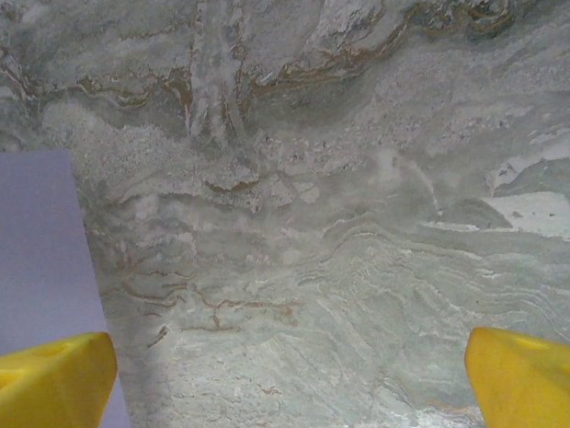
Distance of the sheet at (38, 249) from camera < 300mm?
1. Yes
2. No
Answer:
1
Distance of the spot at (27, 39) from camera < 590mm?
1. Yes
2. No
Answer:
1
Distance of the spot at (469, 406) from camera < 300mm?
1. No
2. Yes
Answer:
2
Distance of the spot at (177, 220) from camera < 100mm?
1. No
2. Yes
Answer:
1
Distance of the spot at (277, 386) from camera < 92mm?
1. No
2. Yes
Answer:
1
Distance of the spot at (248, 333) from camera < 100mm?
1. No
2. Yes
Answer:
1
